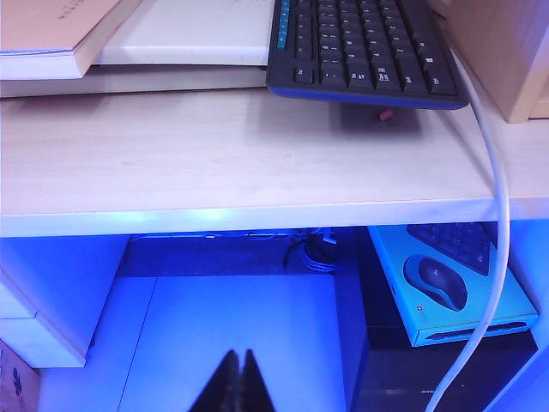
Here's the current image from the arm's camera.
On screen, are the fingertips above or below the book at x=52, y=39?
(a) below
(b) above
a
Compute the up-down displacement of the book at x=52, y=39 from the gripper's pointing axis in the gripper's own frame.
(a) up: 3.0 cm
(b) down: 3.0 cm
a
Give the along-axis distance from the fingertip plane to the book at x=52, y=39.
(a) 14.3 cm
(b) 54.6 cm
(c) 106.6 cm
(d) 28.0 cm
d
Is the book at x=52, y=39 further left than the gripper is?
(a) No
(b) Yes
b
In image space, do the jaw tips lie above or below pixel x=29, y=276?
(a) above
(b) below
b
